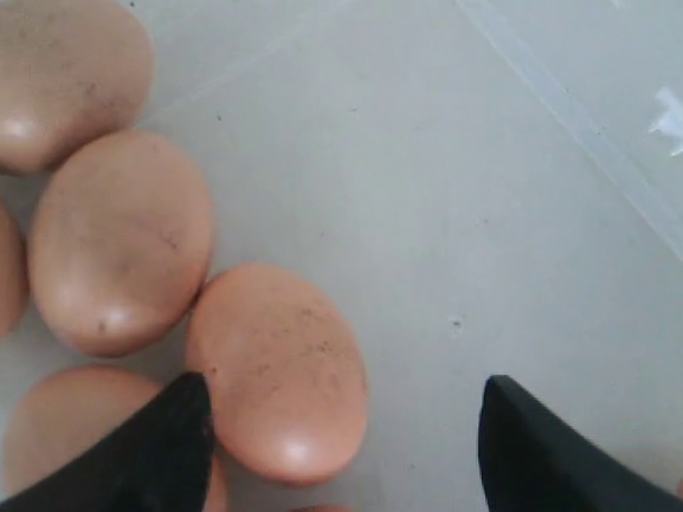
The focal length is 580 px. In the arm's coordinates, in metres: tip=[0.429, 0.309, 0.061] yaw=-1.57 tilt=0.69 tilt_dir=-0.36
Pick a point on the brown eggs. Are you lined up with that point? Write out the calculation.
Brown eggs: pixel (277, 374)
Spot straight below the gripper: (339, 414)
Error right in the picture ≈ -0.014 m
Error up in the picture ≈ 0.008 m
Picture right, in the arm's axes = (cos(yaw), sin(yaw)) = (cos(-1.57), sin(-1.57)) = (0.001, -1.000)
Picture up, in the arm's axes = (-sin(yaw), cos(yaw)) = (1.000, 0.001)
Move = error right × picture right + error up × picture up = -0.014 × (0.001, -1.000) + 0.008 × (1.000, 0.001) = (0.008, 0.014) m
Target = tip + move = (0.429, 0.309) + (0.008, 0.014) = (0.437, 0.323) m
Length of the move = √(0.008² + 0.014²) = 0.016 m
Lined up (within 0.02 m)? 0.016 < 0.02, so yes
